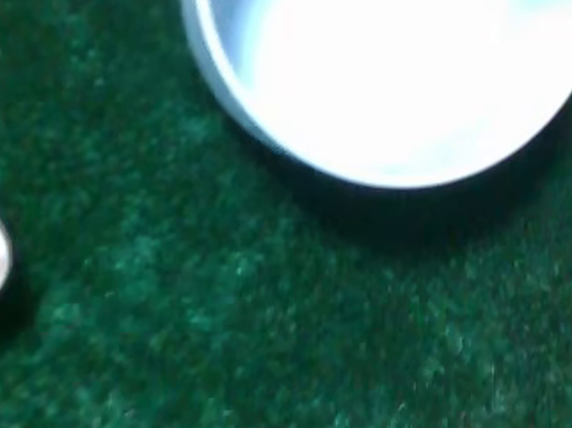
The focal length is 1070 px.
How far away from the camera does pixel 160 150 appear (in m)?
0.318

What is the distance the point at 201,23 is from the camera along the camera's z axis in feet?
0.856

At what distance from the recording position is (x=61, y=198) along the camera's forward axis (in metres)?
0.311

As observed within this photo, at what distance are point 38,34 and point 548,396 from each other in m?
0.199

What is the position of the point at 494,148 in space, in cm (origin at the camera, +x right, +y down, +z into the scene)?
(5.6, -1.8, 28.9)

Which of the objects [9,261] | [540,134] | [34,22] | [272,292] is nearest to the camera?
[9,261]

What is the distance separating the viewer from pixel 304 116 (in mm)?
328

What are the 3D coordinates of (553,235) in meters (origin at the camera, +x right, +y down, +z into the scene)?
(0.087, 0.007, 0.356)

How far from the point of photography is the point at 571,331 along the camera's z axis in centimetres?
35.9

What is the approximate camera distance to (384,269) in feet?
1.114

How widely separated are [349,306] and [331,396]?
0.029 meters

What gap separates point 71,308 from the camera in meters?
0.313

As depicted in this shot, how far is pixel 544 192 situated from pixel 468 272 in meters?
0.037

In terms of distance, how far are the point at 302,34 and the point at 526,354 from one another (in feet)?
0.417

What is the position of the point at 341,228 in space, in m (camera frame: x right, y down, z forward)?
(0.017, 0.004, 0.335)

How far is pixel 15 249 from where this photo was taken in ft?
1.009

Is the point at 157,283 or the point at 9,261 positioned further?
the point at 157,283

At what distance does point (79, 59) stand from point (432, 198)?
4.69 inches

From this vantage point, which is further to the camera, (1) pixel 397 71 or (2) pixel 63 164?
(1) pixel 397 71

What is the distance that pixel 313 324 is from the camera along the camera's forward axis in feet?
1.095

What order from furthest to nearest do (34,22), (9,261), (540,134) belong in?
(540,134), (34,22), (9,261)

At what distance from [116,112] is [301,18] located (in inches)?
2.52
